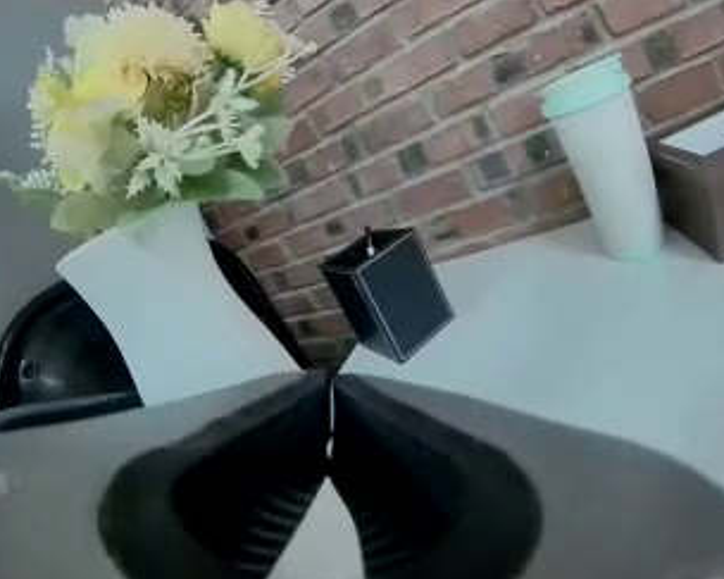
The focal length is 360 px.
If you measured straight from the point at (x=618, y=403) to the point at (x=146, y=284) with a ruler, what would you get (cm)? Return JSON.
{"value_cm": 29.8}

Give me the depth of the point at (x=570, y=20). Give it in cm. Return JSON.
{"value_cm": 33.8}

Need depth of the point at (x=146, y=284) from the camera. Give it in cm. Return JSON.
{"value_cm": 15.2}

